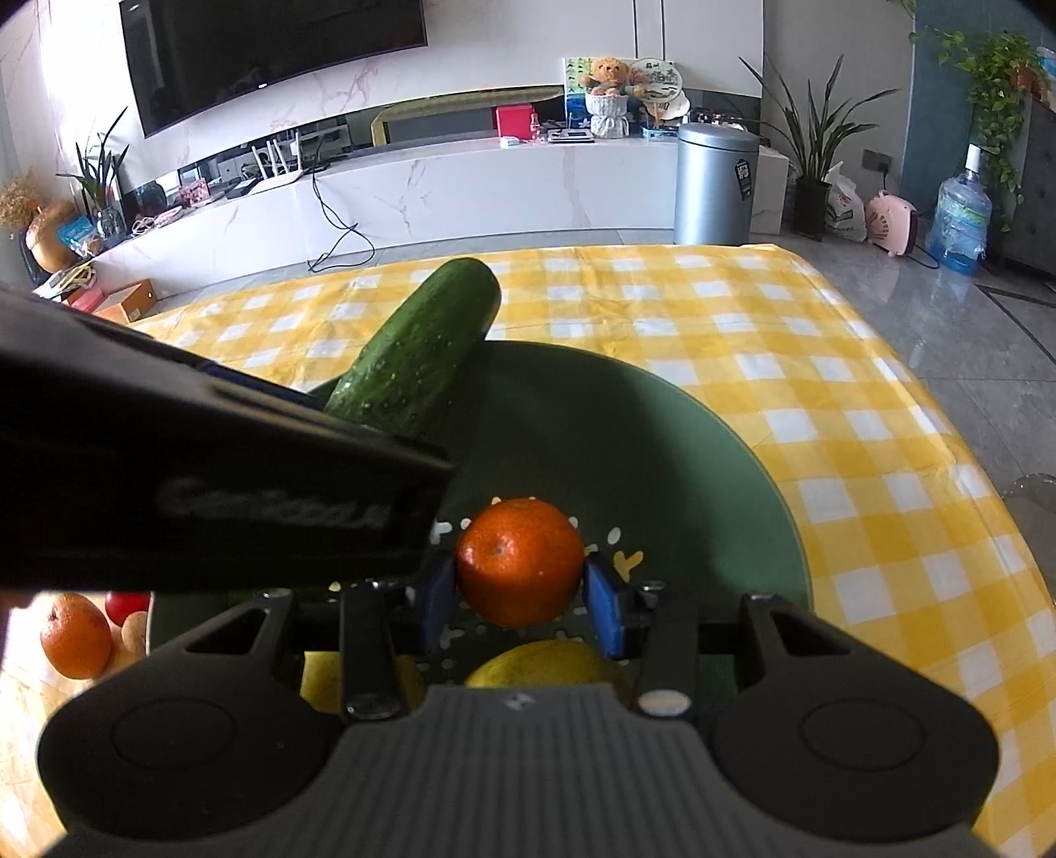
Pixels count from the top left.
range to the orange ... 5.1 inches
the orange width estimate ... 1.4 inches
